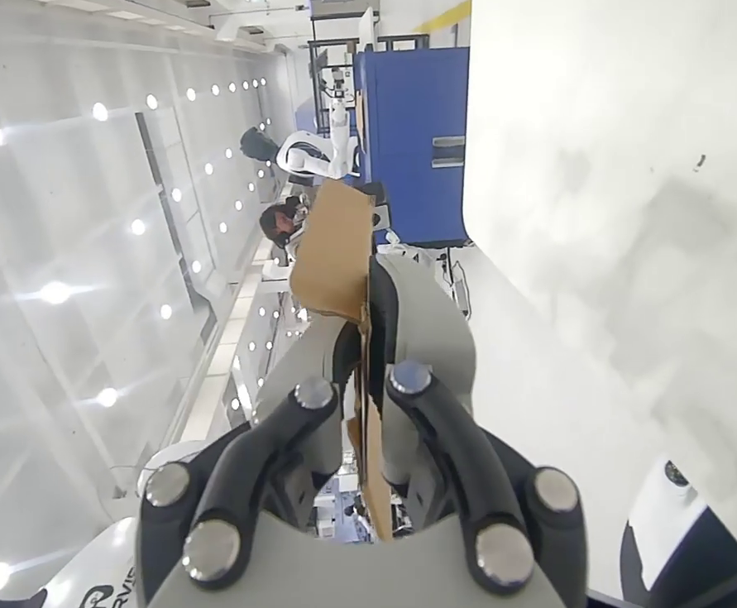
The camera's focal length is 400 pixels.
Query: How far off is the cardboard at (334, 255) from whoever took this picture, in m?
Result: Maybe 0.123m.
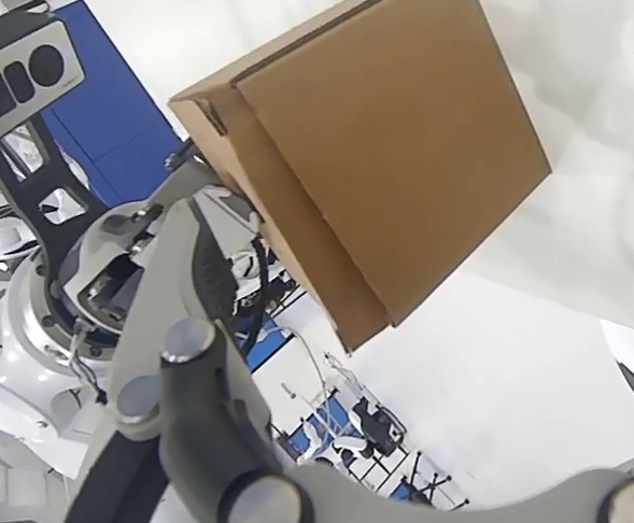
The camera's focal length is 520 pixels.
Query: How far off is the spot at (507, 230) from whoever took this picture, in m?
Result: Maybe 0.216m.
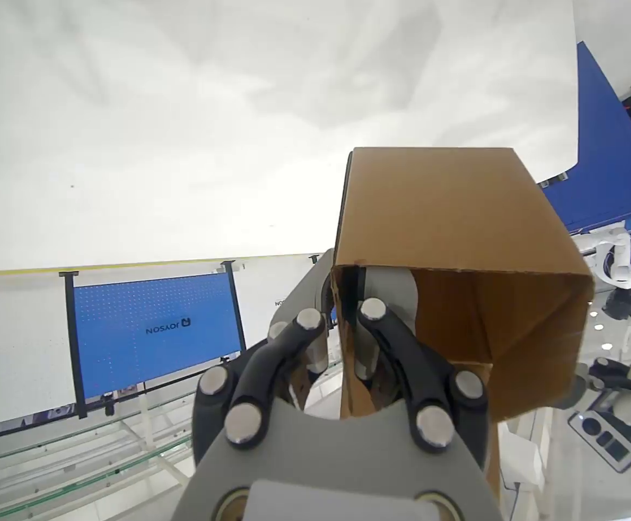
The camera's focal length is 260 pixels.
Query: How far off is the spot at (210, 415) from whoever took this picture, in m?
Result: Maybe 0.068m.
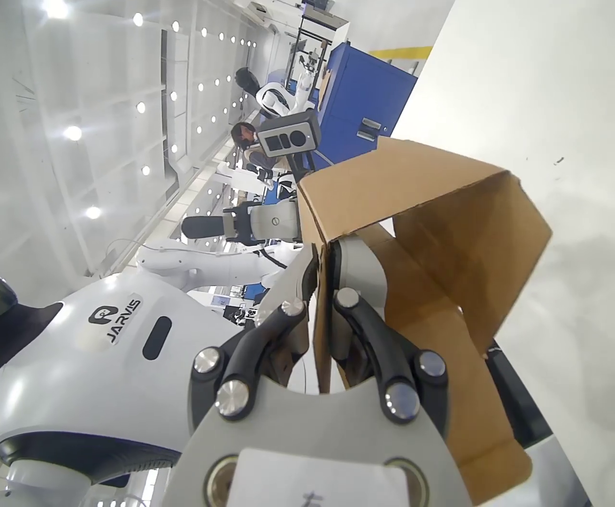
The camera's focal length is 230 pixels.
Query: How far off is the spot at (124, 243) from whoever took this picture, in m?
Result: Maybe 4.146m.
